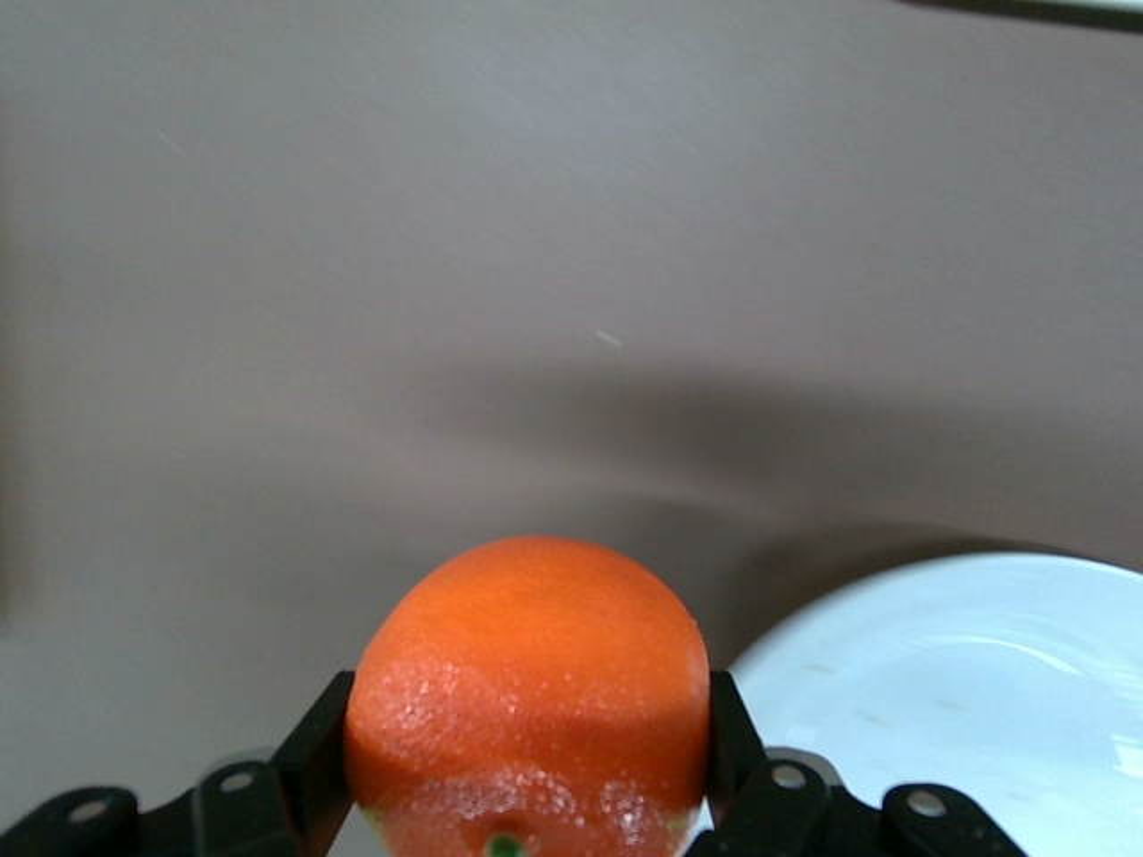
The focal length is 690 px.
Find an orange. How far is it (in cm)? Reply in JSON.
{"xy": [529, 713], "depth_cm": 11.4}
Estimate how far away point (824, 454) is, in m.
0.259
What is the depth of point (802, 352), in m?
0.250
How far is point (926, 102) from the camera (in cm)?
22.5
